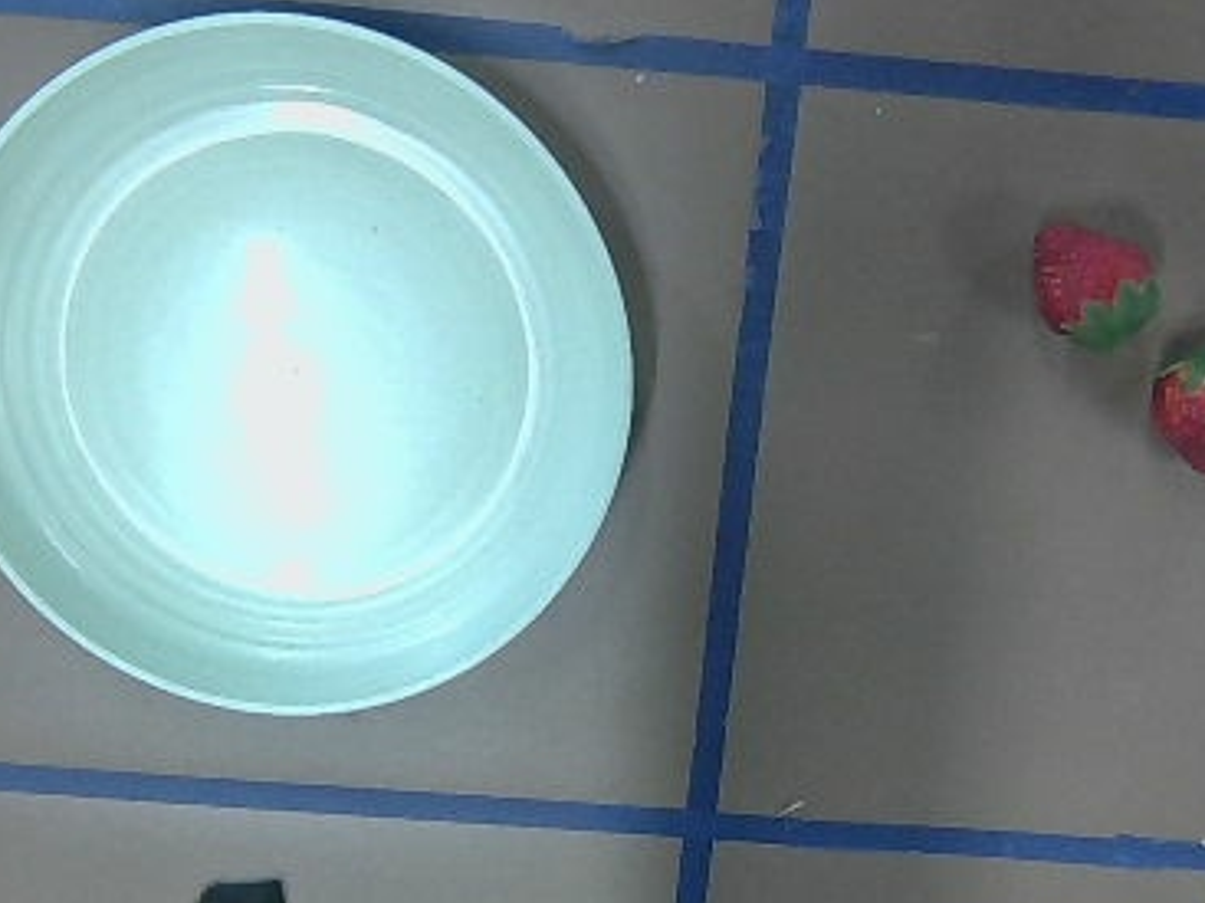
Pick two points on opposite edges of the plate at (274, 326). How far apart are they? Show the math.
True span ≈ 19.7 cm
Edge pixels: (277, 14), (277, 710)
Apparent span = 710 − 14 = 696 px
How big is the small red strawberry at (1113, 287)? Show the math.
True span ≈ 3.3 cm
Edge pixels: (1035, 287), (1157, 287)
Apparent span = 1157 − 1035 = 122 px
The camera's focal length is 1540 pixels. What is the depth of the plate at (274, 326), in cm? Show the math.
Depth = focal length × true span ÷ apparent span = 1540 × 19.7 ÷ 696 = 43.6 cm
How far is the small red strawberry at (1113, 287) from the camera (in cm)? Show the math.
Depth = focal length × true span ÷ apparent span = 1540 × 3.3 ÷ 122 = 41.7 cm
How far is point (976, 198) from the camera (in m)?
0.45
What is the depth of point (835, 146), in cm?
44.0
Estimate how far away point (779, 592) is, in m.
0.48
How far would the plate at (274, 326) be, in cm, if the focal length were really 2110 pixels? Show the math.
Depth = focal length × true span ÷ apparent span = 2110 × 19.7 ÷ 696 = 59.7 cm
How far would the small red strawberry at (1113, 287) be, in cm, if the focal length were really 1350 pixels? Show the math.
Depth = focal length × true span ÷ apparent span = 1350 × 3.3 ÷ 122 = 36.5 cm
